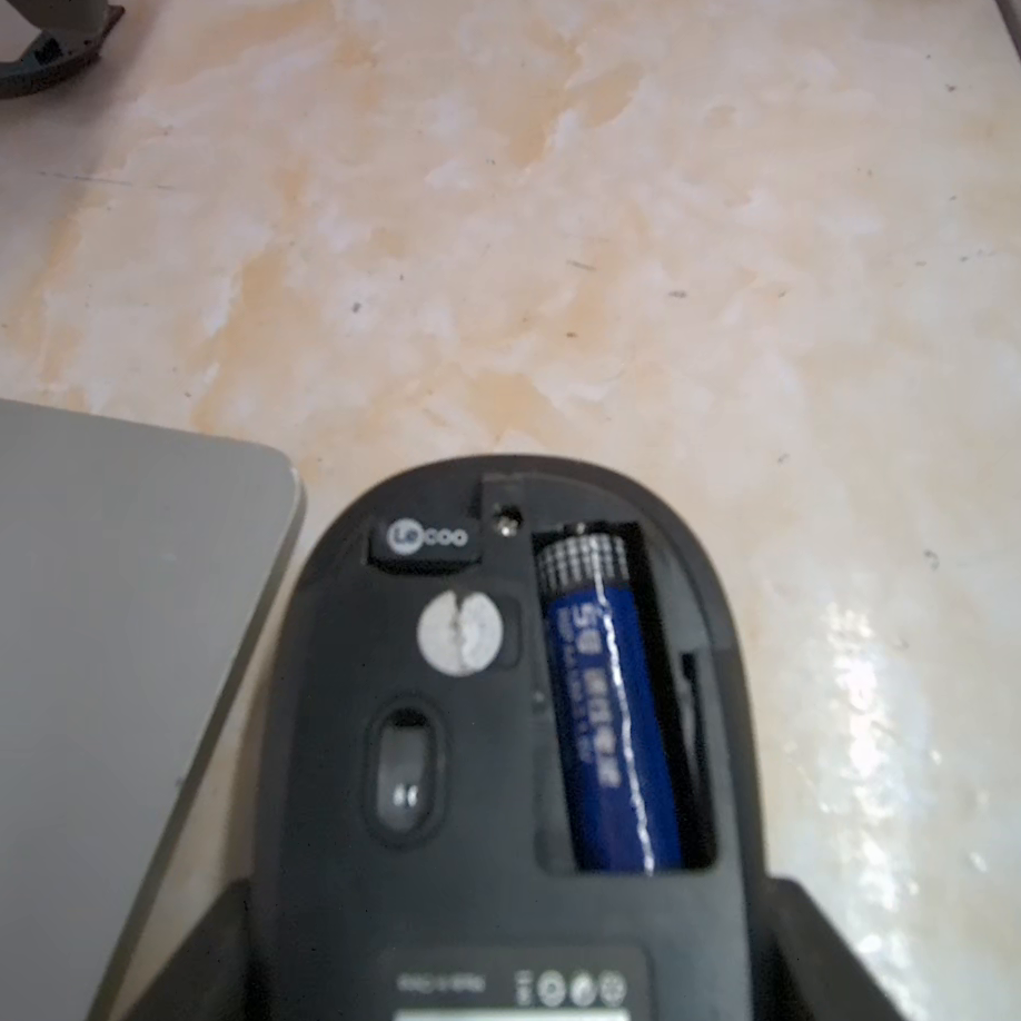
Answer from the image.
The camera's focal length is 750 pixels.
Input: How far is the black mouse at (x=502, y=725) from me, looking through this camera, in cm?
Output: 8.4 cm
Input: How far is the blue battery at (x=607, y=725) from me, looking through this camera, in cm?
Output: 8.4 cm
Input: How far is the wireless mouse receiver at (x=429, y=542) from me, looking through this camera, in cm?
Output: 9.5 cm
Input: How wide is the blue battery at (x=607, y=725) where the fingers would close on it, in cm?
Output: 1.1 cm
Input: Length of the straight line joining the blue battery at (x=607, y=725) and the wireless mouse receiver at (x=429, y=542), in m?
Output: 0.030 m
